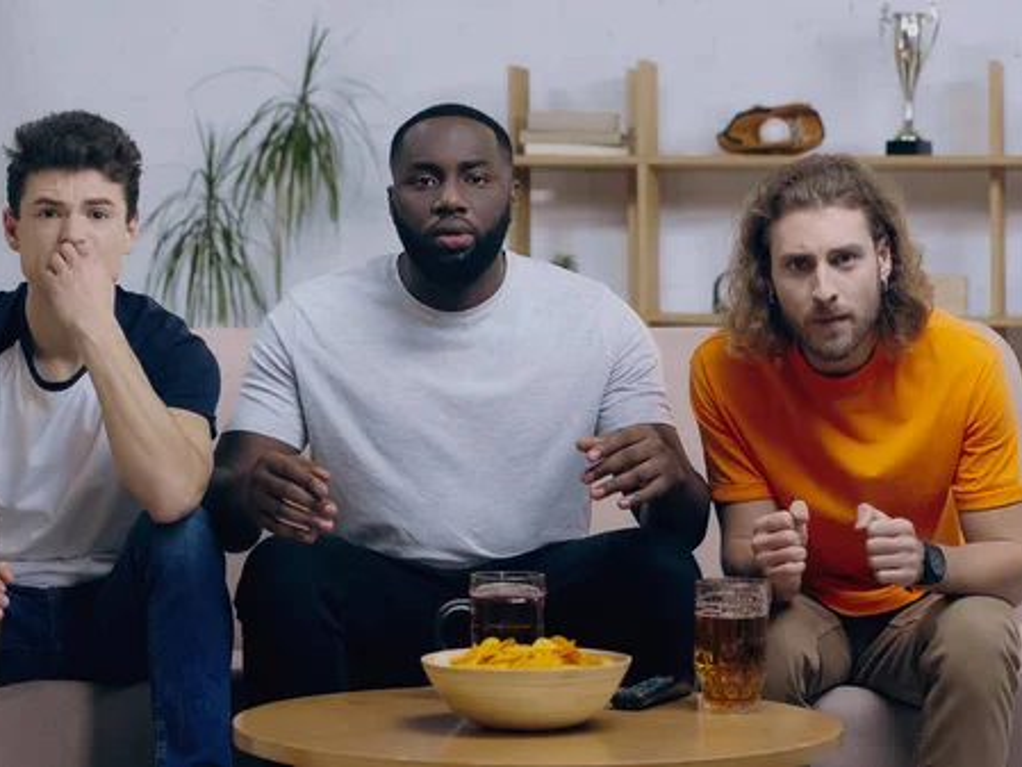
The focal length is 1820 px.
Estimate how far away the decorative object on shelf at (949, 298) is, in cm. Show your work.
Edge pixels: (958, 273), (958, 316)
Physical size: about 10.6 cm
Size in pixels = 316 - 273 = 43 px
Depth = focal length * physical size / size in pixels = 1820 * 10.6 / 43 = 448.7 cm
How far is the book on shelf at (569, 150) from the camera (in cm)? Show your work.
Edge pixels: (523, 148), (627, 150)
Physical size: about 25.8 cm
Size in pixels = sqrt((627 - 523)^2 + (150 - 148)^2) = 104 px
Depth = focal length * physical size / size in pixels = 1820 * 25.8 / 104 = 451.5 cm
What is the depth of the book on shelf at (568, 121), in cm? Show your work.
Edge pixels: (527, 119), (622, 122)
Physical size: about 23.6 cm
Size in pixels = sqrt((622 - 527)^2 + (122 - 119)^2) = 95 px
Depth = focal length * physical size / size in pixels = 1820 * 23.6 / 95 = 452.1 cm
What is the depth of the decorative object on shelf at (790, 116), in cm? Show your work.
Edge pixels: (718, 133), (825, 133)
Physical size: about 26.3 cm
Size in pixels = 825 - 718 = 107 px
Depth = focal length * physical size / size in pixels = 1820 * 26.3 / 107 = 447.3 cm
